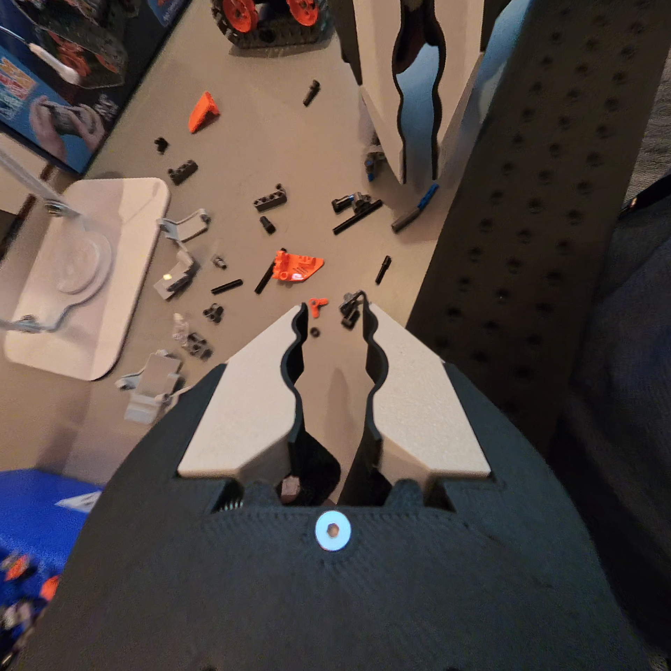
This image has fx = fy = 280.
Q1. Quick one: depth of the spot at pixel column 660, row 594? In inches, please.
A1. Looks like 7 inches.

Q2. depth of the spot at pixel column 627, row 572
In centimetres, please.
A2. Its depth is about 19 centimetres.

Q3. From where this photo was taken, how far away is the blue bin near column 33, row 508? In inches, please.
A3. 7 inches.

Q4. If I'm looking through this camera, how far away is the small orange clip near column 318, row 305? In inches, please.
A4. About 9 inches from the camera.

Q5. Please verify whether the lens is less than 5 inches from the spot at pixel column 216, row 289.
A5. No.

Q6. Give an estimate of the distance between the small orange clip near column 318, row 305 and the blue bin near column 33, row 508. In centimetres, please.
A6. Best guess: 23 centimetres.

